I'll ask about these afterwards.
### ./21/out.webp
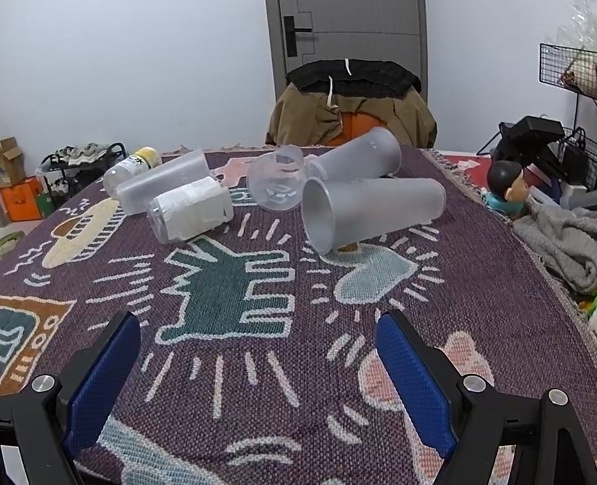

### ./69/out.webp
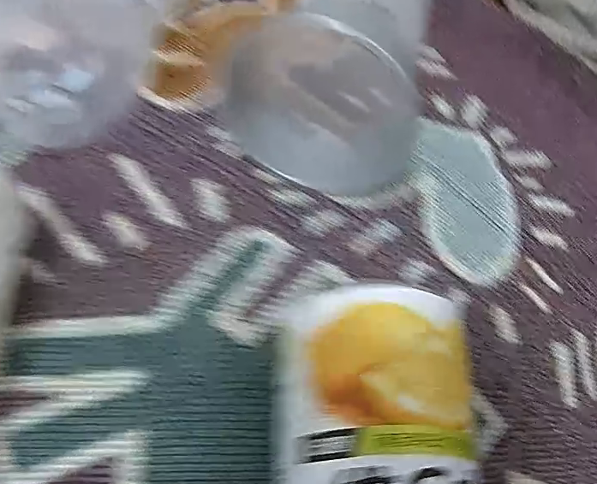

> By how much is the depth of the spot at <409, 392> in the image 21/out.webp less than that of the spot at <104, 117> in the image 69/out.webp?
6.8 in.
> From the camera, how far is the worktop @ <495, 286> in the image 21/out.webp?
Roughly 12.4 in.
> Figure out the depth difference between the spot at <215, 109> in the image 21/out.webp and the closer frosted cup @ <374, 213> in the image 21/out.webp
Roughly 57.5 in.
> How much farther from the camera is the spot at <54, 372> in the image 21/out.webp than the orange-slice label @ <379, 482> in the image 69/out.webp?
4.6 in.
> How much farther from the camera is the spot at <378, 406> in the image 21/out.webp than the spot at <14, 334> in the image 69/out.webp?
1.4 in.
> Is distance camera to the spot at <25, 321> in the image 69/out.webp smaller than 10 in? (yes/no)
Yes.
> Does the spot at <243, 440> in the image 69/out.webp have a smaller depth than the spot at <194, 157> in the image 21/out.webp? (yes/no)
Yes.
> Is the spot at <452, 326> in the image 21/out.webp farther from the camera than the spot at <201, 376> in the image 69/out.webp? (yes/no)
Yes.
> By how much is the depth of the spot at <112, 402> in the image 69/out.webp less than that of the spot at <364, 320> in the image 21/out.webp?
4.7 in.
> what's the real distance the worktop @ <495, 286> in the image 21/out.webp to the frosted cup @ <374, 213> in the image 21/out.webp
Roughly 6.5 in.
